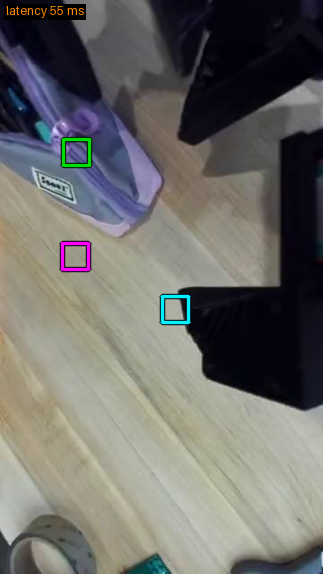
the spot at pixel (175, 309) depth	296 millimeters
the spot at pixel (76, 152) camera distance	221 millimeters
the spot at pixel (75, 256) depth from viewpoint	327 millimeters
